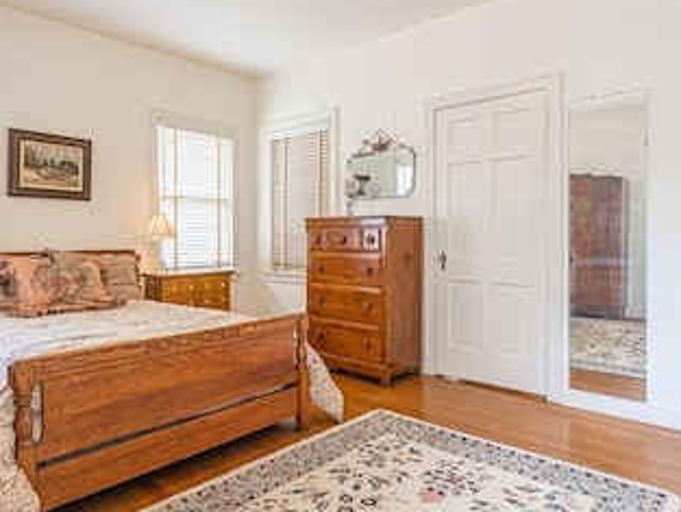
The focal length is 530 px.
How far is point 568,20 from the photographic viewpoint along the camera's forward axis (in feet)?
11.2

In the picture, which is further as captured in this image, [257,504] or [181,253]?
[181,253]

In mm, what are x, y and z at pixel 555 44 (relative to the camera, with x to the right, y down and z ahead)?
(1409, -1394, 3478)

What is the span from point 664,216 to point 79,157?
4116 mm

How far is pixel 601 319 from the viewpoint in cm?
343

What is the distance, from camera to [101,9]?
3778 mm

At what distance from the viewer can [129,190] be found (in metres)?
4.52

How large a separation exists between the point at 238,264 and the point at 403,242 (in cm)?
208

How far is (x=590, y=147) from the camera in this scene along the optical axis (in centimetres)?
338

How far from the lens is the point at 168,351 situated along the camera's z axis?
241 centimetres

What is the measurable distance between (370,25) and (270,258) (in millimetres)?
2440

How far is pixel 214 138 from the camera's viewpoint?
17.0 feet

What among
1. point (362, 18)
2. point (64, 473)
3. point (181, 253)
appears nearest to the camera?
point (64, 473)

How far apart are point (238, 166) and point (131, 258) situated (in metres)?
1.57

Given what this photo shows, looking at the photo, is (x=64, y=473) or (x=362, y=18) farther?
(x=362, y=18)

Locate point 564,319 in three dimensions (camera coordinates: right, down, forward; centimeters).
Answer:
(146, 40, 356)

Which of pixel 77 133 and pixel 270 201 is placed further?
pixel 270 201

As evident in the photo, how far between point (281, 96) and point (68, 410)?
389 centimetres

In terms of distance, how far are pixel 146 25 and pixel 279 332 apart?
2756mm

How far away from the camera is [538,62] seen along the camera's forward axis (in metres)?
3.57

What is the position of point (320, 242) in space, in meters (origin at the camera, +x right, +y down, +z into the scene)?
(-0.17, -0.12, 4.35)

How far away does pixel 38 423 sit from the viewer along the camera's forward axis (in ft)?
6.48

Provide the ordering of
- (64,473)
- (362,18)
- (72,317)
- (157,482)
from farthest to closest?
1. (362,18)
2. (72,317)
3. (157,482)
4. (64,473)
